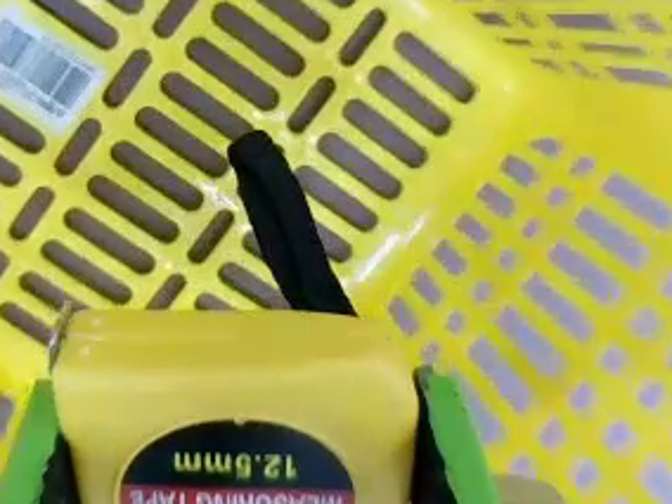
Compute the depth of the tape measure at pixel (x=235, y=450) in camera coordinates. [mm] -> 125 millimetres
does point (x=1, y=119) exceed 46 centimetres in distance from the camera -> nope
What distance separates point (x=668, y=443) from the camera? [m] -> 0.185 metres
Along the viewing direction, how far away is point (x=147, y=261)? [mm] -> 283 millimetres
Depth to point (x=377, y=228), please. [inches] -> 11.6 inches
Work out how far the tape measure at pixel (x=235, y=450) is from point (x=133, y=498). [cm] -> 1.8 centimetres
